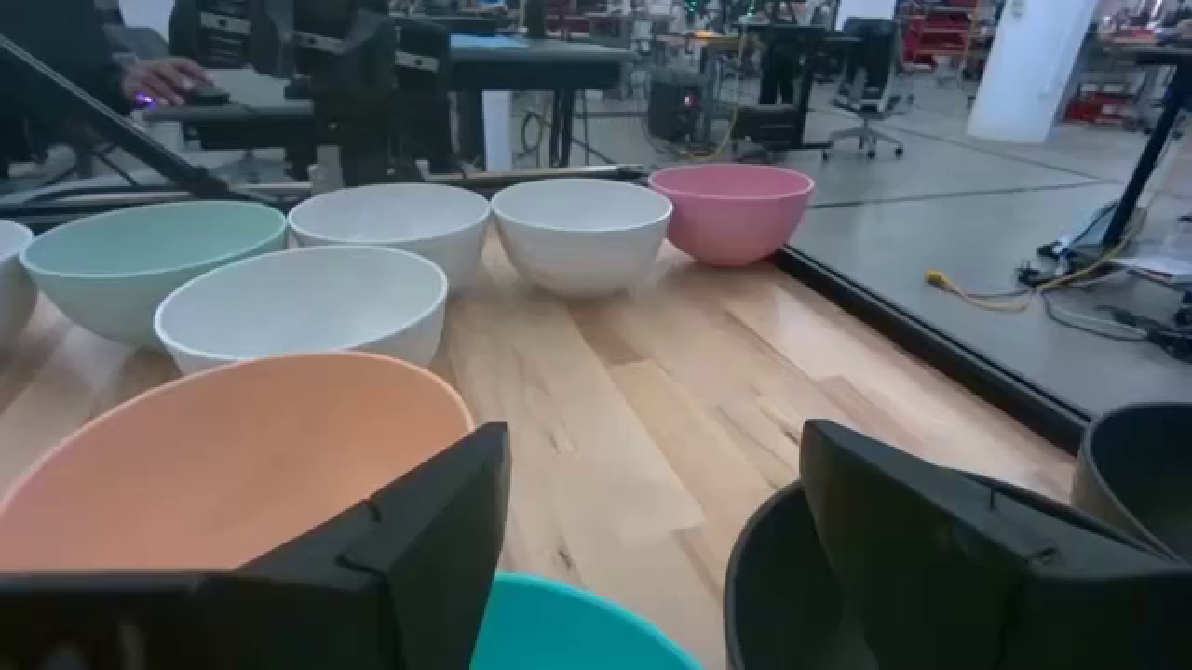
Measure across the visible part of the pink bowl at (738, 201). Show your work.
Physical span ~ 11.5 cm
Edges: (673, 214), (803, 214)
Apparent span = 803 - 673 = 130 px
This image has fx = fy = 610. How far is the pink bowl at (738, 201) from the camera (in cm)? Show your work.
Depth = focal length * physical span / apparent span = 610 * 11.5 / 130 = 54.0 cm
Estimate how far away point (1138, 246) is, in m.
2.926
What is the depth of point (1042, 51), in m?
3.804
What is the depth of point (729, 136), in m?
3.660
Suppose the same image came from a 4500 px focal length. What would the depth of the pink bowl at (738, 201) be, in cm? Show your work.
Depth = focal length * physical span / apparent span = 4500 * 11.5 / 130 = 398.1 cm
